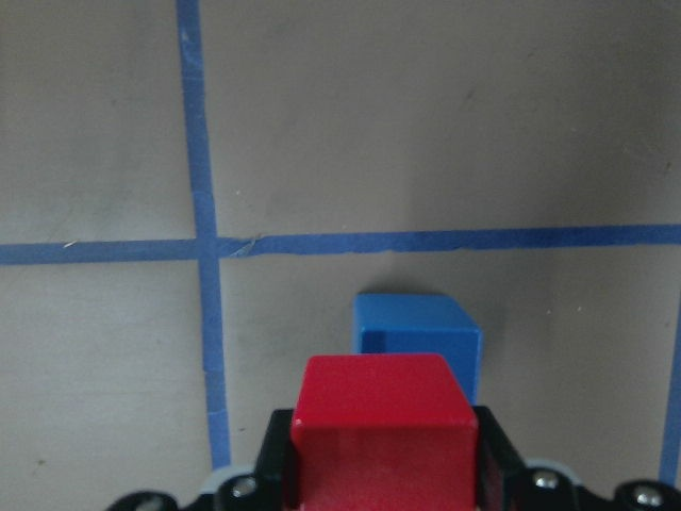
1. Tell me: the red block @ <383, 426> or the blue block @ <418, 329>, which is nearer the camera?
the red block
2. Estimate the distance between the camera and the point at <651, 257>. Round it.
roughly 9 in
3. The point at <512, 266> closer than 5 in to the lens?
no
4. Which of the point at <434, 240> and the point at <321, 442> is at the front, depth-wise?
the point at <321, 442>
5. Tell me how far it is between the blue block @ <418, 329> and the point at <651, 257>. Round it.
roughly 5 in
